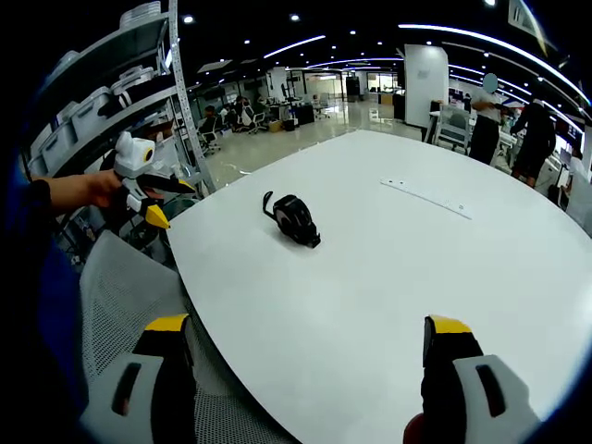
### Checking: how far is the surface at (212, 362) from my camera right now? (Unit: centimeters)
about 23.3 cm

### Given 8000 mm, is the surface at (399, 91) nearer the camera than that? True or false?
true

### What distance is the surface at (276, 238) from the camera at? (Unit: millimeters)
about 424 mm

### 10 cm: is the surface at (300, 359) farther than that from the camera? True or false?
true

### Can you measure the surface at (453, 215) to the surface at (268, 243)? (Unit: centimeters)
about 46.7 cm

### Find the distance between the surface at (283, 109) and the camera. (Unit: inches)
about 183.1 in

